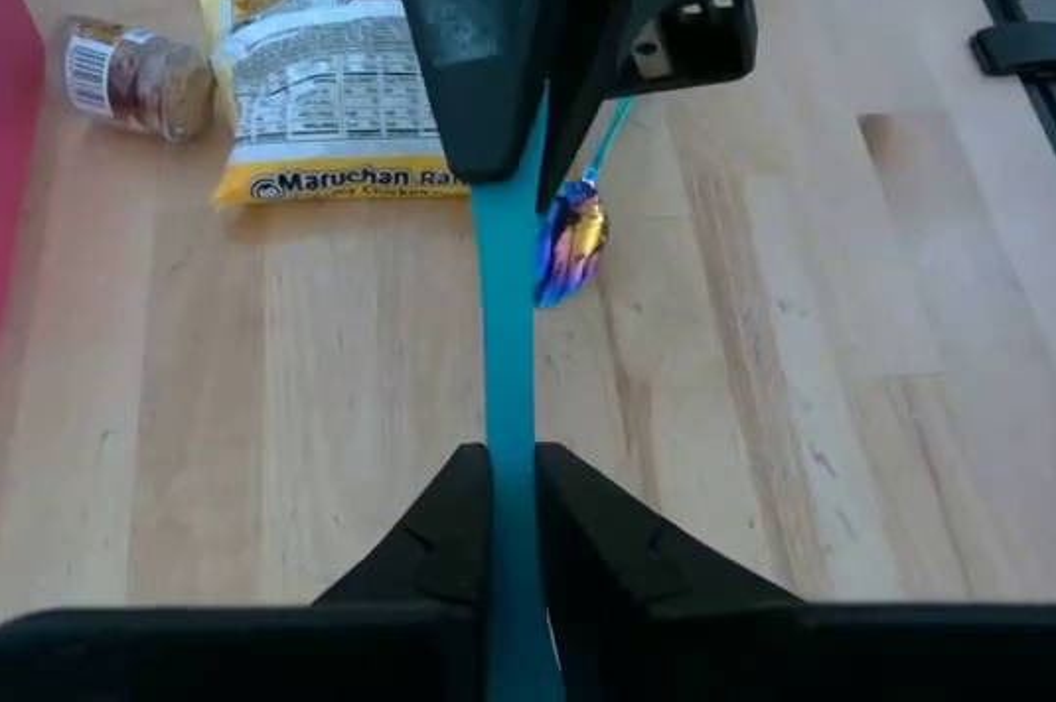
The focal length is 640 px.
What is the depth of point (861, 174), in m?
0.295
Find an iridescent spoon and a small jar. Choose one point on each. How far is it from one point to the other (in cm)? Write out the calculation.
Iridescent spoon: at (569, 237), depth ≈ 25.8 cm
Small jar: at (135, 79), depth ≈ 25.8 cm
Offset across the image ≈ 18.8 cm
Depth offset = 25.8 - 25.8 = 0.0 cm
Distance = √(offset across the image² + depth offset²) = √(18.8² + 0.0²) = 18.8 cm
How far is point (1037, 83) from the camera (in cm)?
31.7
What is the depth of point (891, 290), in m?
0.275
